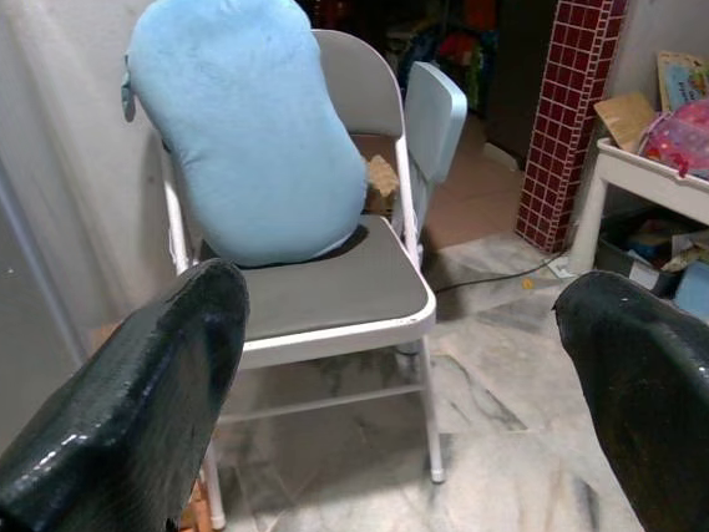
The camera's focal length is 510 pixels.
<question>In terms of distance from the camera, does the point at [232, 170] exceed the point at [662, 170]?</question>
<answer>No.</answer>
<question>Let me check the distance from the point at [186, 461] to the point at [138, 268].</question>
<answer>44 in.</answer>
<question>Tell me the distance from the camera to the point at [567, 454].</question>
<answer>41 in.</answer>
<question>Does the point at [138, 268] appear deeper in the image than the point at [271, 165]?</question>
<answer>Yes.</answer>
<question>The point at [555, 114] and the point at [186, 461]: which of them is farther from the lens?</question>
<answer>The point at [555, 114].</answer>
